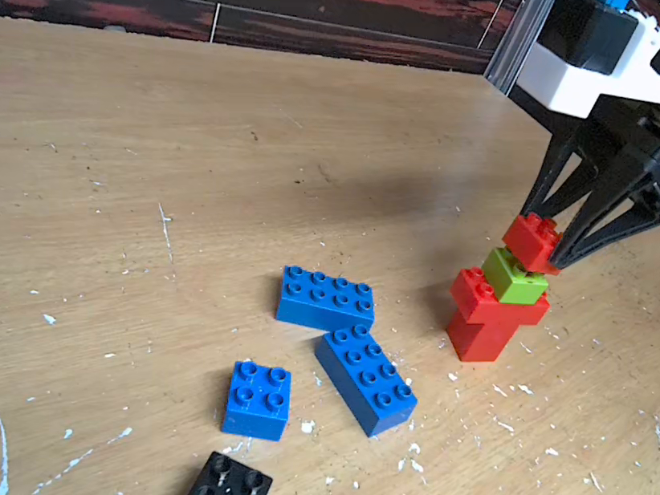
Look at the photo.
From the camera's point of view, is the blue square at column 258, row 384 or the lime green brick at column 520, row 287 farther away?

The lime green brick

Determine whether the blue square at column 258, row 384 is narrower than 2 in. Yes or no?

Yes

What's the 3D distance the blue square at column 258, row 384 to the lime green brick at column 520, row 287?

174 mm

